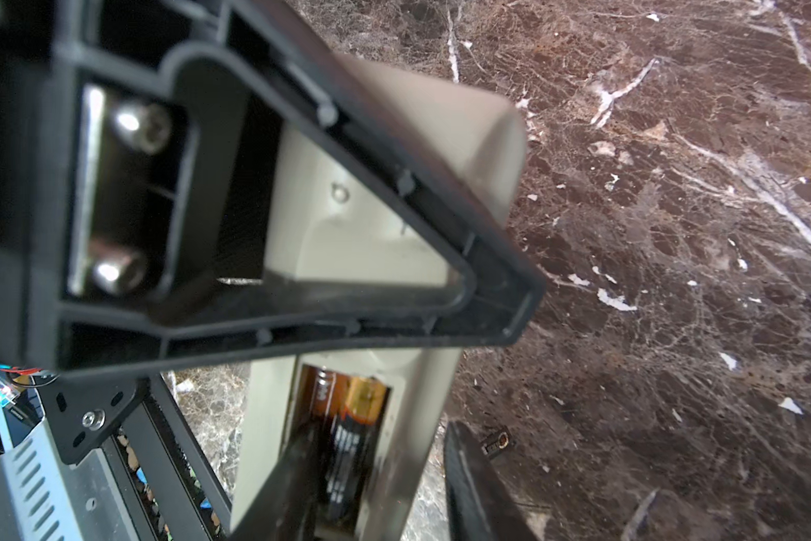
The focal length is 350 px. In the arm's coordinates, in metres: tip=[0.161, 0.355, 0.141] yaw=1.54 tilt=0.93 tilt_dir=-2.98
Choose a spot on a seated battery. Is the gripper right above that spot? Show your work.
Seated battery: pixel (358, 404)
Where the gripper would land: (376, 441)
Error right in the image ≈ 0.000 m
Error up in the image ≈ 0.008 m
Image right, in the arm's axes = (cos(yaw), sin(yaw)) = (cos(1.54), sin(1.54)) = (0.031, 1.000)
Image up, in the arm's axes = (-sin(yaw), cos(yaw)) = (-1.000, 0.031)
Move = error right * image right + error up * image up = 0.000 * (0.031, 1.000) + 0.008 * (-1.000, 0.031) = (-0.008, 0.000) m
Target = tip + move = (0.161, 0.355) + (-0.008, 0.000) = (0.153, 0.355) m
Length of the move = sqrt((-0.008)^2 + 0.000^2) = 0.008 m
Lined up (within 0.02 m)? 0.008 < 0.02, so yes
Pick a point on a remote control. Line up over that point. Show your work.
Remote control: pixel (469, 146)
Where the gripper would land: (376, 441)
Error right in the image ≈ 0.030 m
Error up in the image ≈ 0.046 m
Image right, in the arm's axes = (cos(yaw), sin(yaw)) = (cos(1.54), sin(1.54)) = (0.031, 1.000)
Image up, in the arm's axes = (-sin(yaw), cos(yaw)) = (-1.000, 0.031)
Move = error right * image right + error up * image up = 0.030 * (0.031, 1.000) + 0.046 * (-1.000, 0.031) = (-0.045, 0.031) m
Target = tip + move = (0.161, 0.355) + (-0.045, 0.031) = (0.116, 0.386) m
Length of the move = sqrt((-0.045)^2 + 0.031^2) = 0.055 m
Lined up before the move (within 0.02 m)? 0.055 >= 0.02, so no
